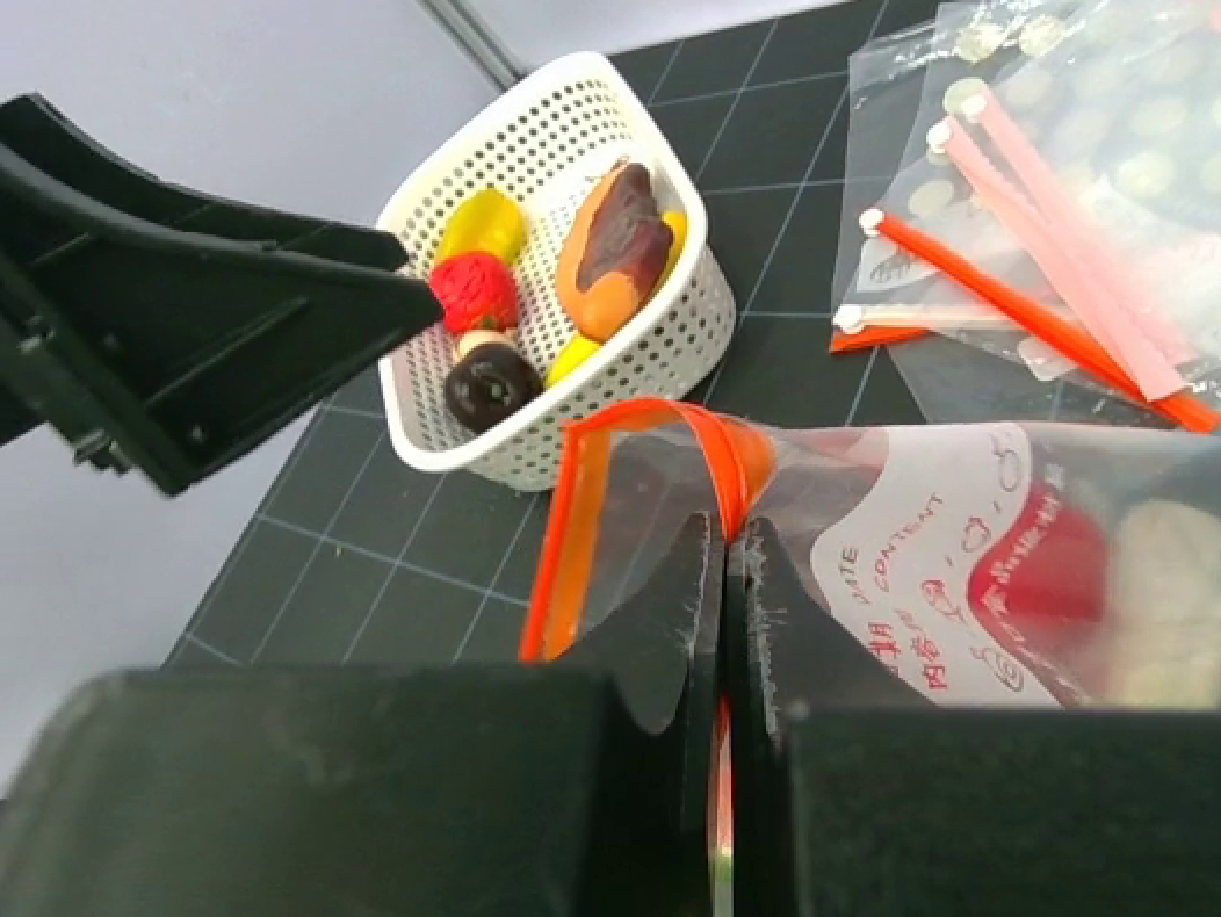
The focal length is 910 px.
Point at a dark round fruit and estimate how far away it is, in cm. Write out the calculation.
Position in the image: (495, 379)
Edge pixels: (457, 418), (520, 356)
Size in pixels = √((520 - 457)² + (418 - 356)²) = 88 px
True size ≈ 5.7 cm
Distance from the camera = focal length · true size / size in pixels = 910 · 5.7 / 88 = 58.9 cm
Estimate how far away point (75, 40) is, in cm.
68.1
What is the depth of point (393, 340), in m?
0.255
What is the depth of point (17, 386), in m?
0.208
